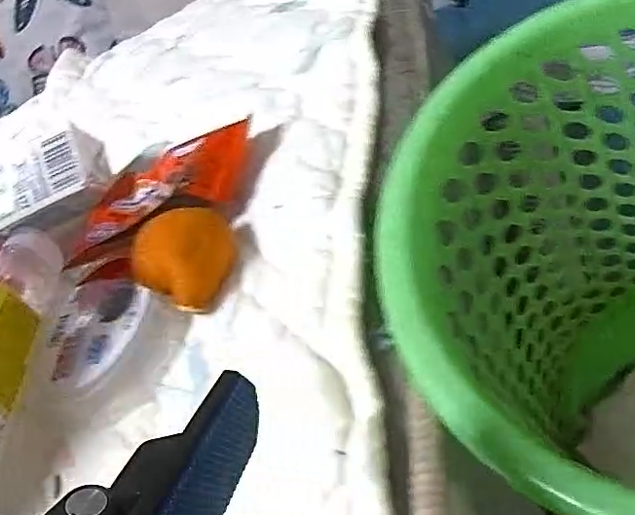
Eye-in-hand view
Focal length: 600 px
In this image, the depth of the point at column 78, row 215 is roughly 13.5 in.
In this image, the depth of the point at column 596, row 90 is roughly 11.1 in.
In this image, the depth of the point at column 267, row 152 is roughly 12.4 in.
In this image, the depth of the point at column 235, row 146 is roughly 11.9 in.
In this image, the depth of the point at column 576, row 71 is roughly 10.8 in.
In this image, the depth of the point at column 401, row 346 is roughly 7.6 in.
